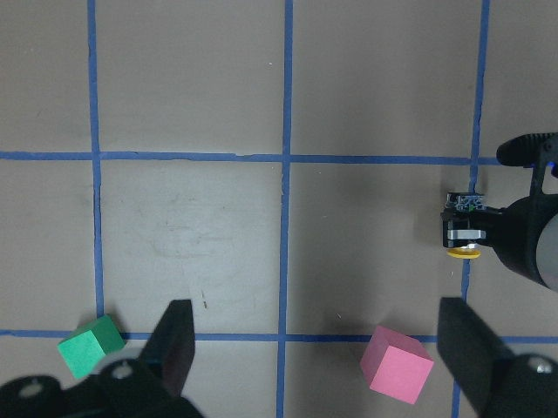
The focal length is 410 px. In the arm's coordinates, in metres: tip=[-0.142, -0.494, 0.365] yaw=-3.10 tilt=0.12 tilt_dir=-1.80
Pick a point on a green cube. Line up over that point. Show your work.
Green cube: at (98, 339)
Spot straight below the gripper: (292, 212)
Offset right in the picture ≈ -0.235 m
Offset up in the picture ≈ -0.144 m
Picture right, in the arm's axes = (cos(yaw), sin(yaw)) = (cos(-3.10), sin(-3.10)) = (-0.999, -0.042)
Picture up, in the arm's axes = (-sin(yaw), cos(yaw)) = (0.042, -0.999)
Move = offset right * picture right + offset up * picture up = -0.235 * (-0.999, -0.042) + (-0.144) * (0.042, -0.999) = (0.229, 0.154) m
Goal = tip + move = (-0.142, -0.494) + (0.229, 0.154) = (0.087, -0.340) m
Distance to move = sqrt(0.229^2 + 0.154^2) = 0.276 m
Lined up to begin with (within 0.02 m)? 0.276 >= 0.02, so no
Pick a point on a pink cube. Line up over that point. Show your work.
Pink cube: at (396, 363)
Spot straight below the gripper: (292, 212)
Offset right in the picture ≈ 0.118 m
Offset up in the picture ≈ -0.175 m
Picture right, in the arm's axes = (cos(yaw), sin(yaw)) = (cos(-3.10), sin(-3.10)) = (-0.999, -0.042)
Picture up, in the arm's axes = (-sin(yaw), cos(yaw)) = (0.042, -0.999)
Move = offset right * picture right + offset up * picture up = 0.118 * (-0.999, -0.042) + (-0.175) * (0.042, -0.999) = (-0.125, 0.170) m
Goal = tip + move = (-0.142, -0.494) + (-0.125, 0.170) = (-0.267, -0.324) m
Distance to move = sqrt((-0.125)^2 + 0.170^2) = 0.211 m
Lined up to begin with (within 0.02 m)? 0.211 >= 0.02, so no
